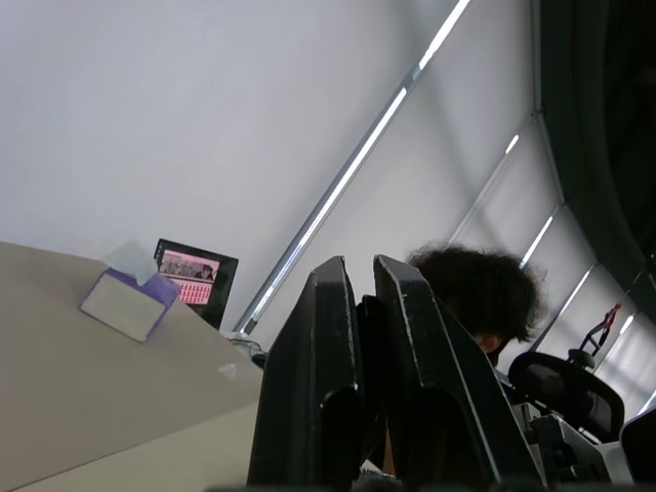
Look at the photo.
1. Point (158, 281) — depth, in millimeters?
about 564mm
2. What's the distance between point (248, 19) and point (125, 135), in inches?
about 14.1in
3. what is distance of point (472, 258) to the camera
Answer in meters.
about 0.734m
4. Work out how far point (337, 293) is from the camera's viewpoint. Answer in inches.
about 2.9in
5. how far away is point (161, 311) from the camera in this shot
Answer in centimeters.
about 54.1cm
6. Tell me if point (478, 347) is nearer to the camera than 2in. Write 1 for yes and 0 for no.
0
